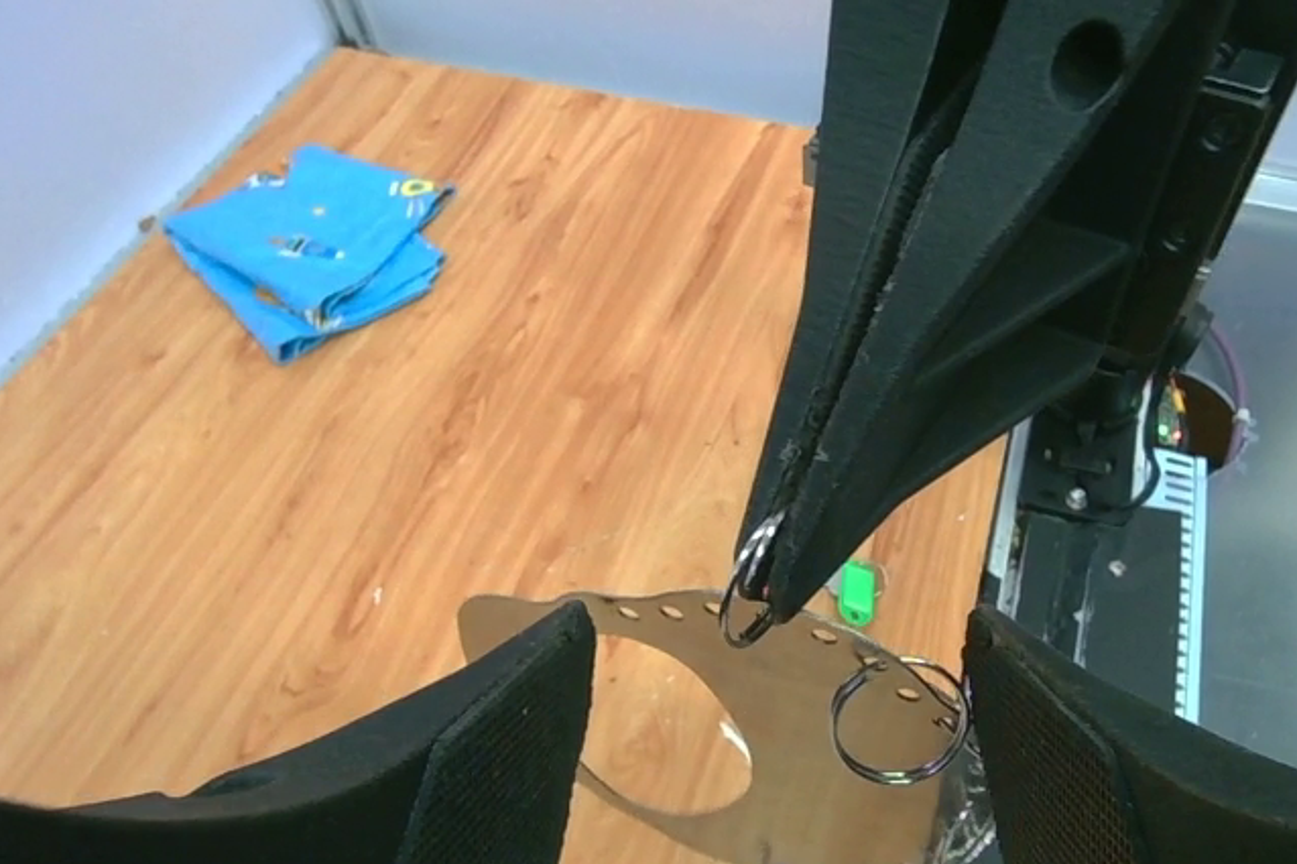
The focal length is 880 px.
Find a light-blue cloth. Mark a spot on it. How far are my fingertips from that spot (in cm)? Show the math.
Where the fingertips would meet: pixel (771, 606), depth ≈ 14.9 cm
Light-blue cloth: pixel (307, 249), depth ≈ 67.3 cm
Forward = object depth − fingertip depth = 67.3 − 14.9 = 52.4 cm
Right of the fingertips ≈ -36.0 cm
Down from the fingertips ≈ -21.0 cm
Total distance = √(forward² + right² + down²) = √(52.4² + (-36.0)² + (-21.0)²) = 67.0 cm
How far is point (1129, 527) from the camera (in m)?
0.56
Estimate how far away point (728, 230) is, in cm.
71.4
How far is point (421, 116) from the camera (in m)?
0.80
